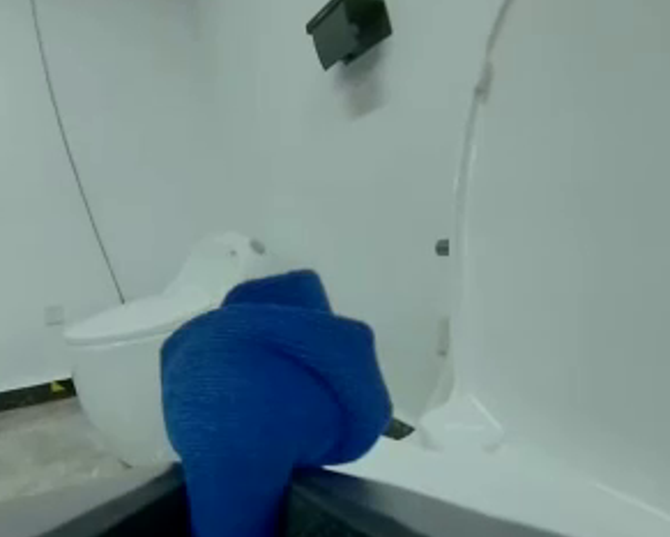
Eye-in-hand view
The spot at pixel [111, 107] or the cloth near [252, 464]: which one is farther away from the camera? the spot at pixel [111, 107]
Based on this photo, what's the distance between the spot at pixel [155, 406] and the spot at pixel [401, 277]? 0.672 metres
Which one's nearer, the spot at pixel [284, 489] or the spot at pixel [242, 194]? the spot at pixel [284, 489]
